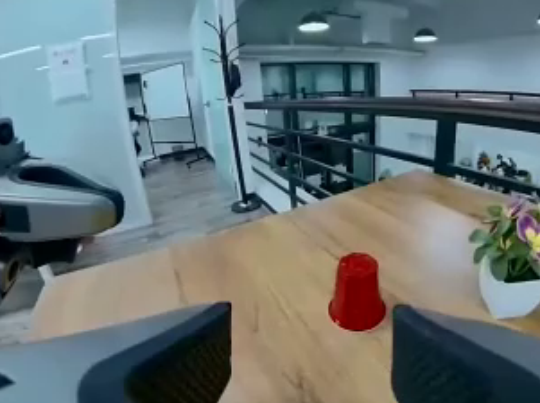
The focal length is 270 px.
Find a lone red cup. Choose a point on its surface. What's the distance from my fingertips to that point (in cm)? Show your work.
Where the fingertips would meet: pixel (295, 306), depth ≈ 10.7 cm
Lone red cup: pixel (356, 292), depth ≈ 28.8 cm
Ahead = object depth − fingertip depth = 28.8 − 10.7 = 18.1 cm
Right of the fingertips ≈ 5.6 cm
Down from the fingertips ≈ 7.5 cm
Straight-line distance = √(ahead² + right² + down²) = √(18.1² + 5.6² + 7.5²) = 20.4 cm
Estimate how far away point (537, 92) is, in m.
4.112
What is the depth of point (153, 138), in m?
4.407
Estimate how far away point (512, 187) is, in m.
0.676
